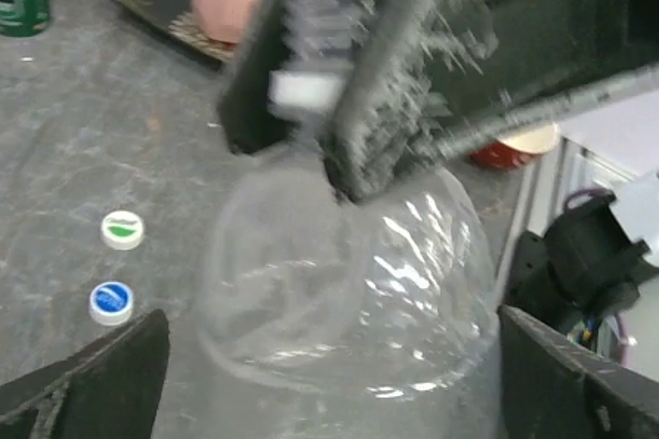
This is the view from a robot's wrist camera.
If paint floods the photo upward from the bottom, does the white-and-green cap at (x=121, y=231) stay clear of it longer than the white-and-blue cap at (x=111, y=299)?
yes
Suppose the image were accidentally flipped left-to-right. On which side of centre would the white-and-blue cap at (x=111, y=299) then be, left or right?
right
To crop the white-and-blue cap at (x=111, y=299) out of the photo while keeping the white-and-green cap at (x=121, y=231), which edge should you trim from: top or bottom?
bottom
